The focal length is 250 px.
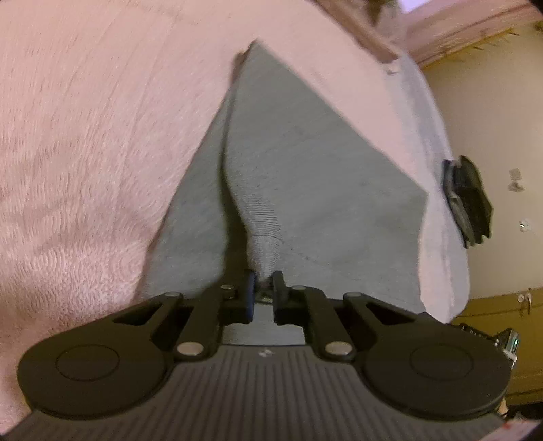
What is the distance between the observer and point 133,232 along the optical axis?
0.147 meters

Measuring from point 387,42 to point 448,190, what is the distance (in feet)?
1.830

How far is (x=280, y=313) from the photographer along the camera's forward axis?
0.331ft

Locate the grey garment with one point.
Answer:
(305, 176)

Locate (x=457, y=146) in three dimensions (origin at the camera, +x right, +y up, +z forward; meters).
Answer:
(1.516, 0.593, 1.506)

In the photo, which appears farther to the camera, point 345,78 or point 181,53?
point 345,78

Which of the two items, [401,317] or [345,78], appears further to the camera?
[345,78]

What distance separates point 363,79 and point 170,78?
0.482 m

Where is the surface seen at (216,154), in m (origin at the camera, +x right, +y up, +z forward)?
(-0.037, 0.052, 0.190)

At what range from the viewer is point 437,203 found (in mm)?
646

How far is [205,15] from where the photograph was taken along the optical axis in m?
0.237

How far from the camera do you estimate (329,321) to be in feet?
0.255

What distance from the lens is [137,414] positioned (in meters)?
0.037

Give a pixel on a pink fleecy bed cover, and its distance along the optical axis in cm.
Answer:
[85,135], 13.7 cm

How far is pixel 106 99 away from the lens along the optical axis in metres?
0.150

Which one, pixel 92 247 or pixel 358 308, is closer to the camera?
pixel 358 308

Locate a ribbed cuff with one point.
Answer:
(266, 251)

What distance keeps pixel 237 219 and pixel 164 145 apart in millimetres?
78

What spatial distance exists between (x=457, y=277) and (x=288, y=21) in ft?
2.950

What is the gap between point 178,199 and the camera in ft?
0.547
